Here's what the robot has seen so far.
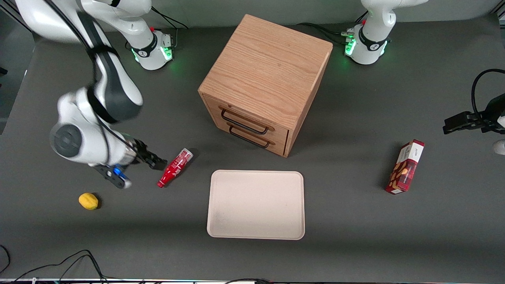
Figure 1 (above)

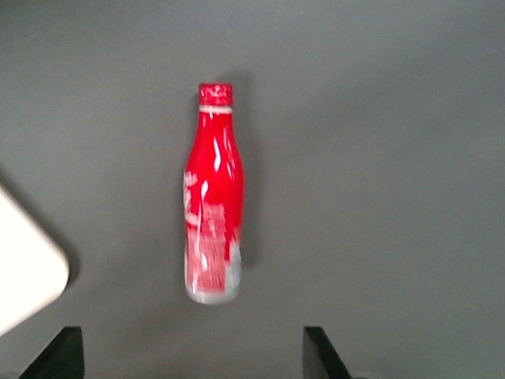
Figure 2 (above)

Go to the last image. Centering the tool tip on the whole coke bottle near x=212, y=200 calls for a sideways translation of 9 millimetres right.
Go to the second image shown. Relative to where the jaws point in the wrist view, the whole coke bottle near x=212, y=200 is 37 millimetres up.
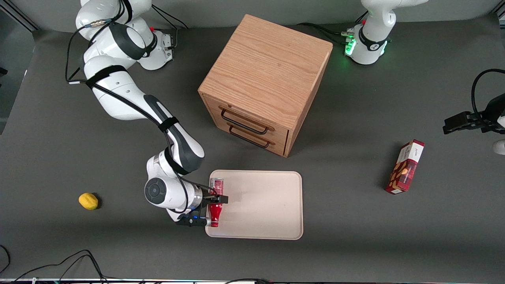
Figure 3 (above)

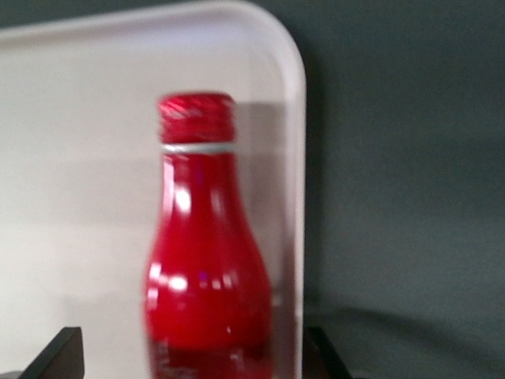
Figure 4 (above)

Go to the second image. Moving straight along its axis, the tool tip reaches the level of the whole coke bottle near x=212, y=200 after 163 millimetres.
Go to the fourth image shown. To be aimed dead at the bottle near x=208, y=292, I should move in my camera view up.
